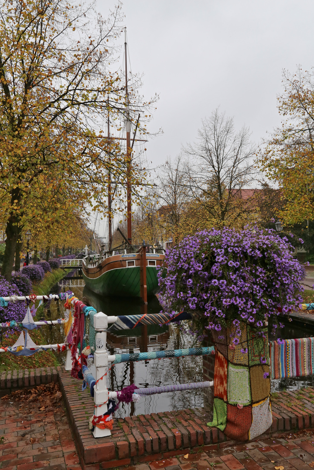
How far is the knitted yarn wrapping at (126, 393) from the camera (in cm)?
303.7
